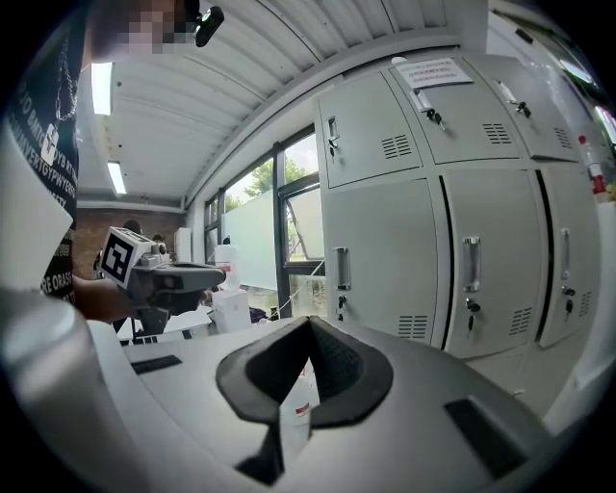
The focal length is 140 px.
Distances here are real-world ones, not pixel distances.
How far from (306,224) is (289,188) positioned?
0.428 meters

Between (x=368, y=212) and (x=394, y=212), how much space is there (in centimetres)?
6.2

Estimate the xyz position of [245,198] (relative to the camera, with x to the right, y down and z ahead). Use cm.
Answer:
(-98.7, -71.8, 209.4)

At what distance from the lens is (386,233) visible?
315 mm

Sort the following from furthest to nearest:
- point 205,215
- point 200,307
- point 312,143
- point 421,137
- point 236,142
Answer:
1. point 205,215
2. point 236,142
3. point 312,143
4. point 200,307
5. point 421,137

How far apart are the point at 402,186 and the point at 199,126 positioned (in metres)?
2.428

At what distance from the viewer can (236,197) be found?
7.476ft

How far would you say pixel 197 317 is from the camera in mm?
940

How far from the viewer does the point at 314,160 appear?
1381 millimetres

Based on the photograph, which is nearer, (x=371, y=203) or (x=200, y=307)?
(x=371, y=203)

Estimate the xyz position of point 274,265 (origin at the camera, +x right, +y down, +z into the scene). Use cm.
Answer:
(-41.6, 24.3, 170.4)

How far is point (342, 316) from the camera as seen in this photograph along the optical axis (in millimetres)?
349

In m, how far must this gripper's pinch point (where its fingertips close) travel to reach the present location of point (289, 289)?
1.536

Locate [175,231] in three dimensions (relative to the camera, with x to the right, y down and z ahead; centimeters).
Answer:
(-365.1, -36.7, 312.9)

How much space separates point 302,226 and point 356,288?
121.1 cm

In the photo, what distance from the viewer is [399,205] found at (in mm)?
299

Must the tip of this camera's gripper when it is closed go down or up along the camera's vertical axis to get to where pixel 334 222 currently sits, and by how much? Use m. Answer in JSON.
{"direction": "up", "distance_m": 0.113}

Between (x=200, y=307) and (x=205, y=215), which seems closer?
(x=200, y=307)

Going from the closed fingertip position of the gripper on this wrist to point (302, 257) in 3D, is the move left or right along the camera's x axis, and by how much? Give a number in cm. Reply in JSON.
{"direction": "left", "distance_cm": 6.4}

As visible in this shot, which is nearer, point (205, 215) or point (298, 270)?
point (298, 270)

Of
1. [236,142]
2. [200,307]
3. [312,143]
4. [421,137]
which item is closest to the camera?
[421,137]

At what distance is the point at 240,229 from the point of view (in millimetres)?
2164

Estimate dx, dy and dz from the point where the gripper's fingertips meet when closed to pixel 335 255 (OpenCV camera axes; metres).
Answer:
(0.075, -0.025, 0.270)

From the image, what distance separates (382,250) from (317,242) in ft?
3.597

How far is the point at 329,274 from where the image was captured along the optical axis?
1.372 feet

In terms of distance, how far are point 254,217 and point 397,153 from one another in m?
1.893

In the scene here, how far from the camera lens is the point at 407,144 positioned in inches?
11.24
